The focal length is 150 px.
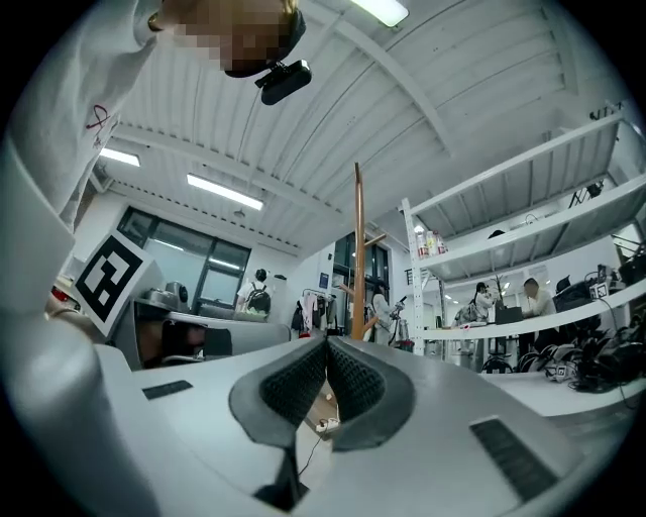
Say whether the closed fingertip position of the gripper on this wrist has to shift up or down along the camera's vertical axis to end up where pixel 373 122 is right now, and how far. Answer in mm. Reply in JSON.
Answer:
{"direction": "up", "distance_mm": 1469}

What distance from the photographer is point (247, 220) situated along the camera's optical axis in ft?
10.182

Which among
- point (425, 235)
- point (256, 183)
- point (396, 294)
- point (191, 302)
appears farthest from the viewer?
point (396, 294)

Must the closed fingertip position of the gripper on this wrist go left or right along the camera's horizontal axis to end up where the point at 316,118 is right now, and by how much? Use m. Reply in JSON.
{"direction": "left", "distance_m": 0.092}

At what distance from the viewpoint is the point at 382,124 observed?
122.7 cm

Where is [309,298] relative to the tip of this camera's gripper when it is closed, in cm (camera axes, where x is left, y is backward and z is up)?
(39.9, -355.6, -89.0)

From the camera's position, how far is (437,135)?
3.836 ft

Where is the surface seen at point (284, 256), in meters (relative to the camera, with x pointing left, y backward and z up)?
(1.072, -3.831, 0.075)

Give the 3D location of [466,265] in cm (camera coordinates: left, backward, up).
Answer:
(-90.4, -77.6, -3.3)

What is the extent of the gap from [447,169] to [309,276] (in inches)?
143.41

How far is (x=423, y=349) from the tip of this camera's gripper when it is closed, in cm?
88.4

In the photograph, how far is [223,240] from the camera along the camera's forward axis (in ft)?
11.031

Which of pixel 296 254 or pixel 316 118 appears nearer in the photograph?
pixel 316 118

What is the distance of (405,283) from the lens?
6.691 m

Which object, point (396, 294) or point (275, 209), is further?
point (396, 294)

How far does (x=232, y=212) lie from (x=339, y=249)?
3.641 metres

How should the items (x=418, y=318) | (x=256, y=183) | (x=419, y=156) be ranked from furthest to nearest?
1. (x=256, y=183)
2. (x=419, y=156)
3. (x=418, y=318)

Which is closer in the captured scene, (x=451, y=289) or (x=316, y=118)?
(x=316, y=118)

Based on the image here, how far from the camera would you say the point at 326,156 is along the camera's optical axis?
166.0 cm

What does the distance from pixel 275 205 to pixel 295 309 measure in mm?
2440

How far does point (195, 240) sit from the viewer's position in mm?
2986

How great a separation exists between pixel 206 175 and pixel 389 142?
272.3cm

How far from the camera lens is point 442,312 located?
42.40 inches

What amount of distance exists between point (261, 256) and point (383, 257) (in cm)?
556.4

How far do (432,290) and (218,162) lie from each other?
7.818 m

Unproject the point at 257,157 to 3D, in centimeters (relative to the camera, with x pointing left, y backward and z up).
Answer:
(89.5, -169.0, 135.4)

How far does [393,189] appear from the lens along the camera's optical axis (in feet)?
6.094
